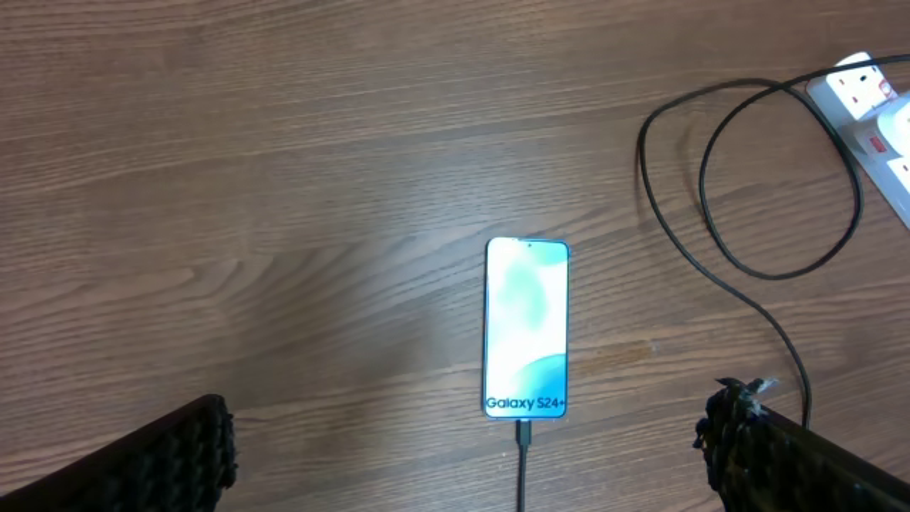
**Estimate the straight-line distance from the gripper tips to the phone at [526, 317]. In inches, please. Number only.**
12.8

